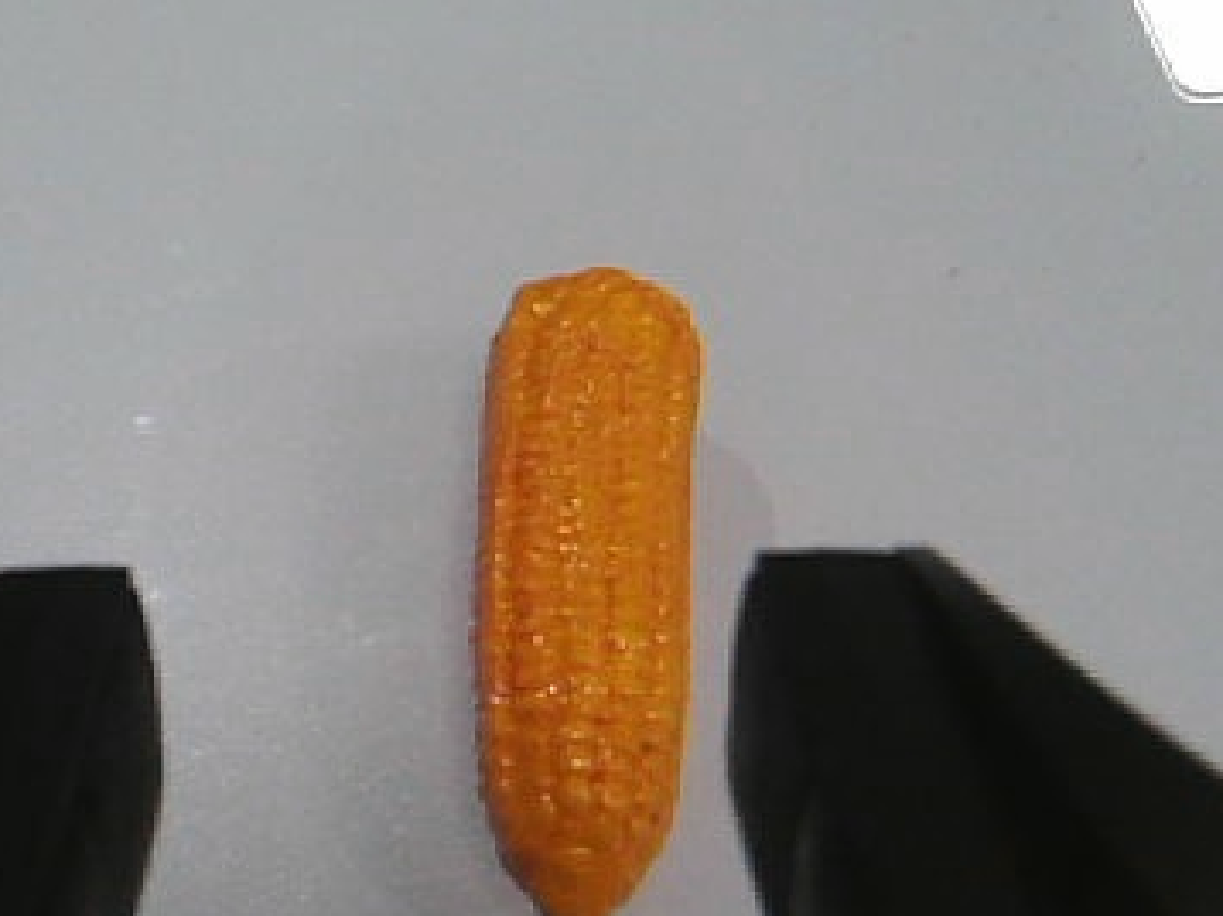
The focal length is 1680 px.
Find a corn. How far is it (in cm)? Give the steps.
Position in the image: (599, 350)
Opposite edges: (480, 595), (688, 603)
Size in the image = √((688 - 480)² + (603 - 595)²) = 208 px
Real size ≈ 4.0 cm
Depth = focal length · real size / size in the image = 1680 · 4.0 / 208 = 32.3 cm
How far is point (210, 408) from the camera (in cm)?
40.4
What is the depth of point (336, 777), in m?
0.339
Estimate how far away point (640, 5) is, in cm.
49.0
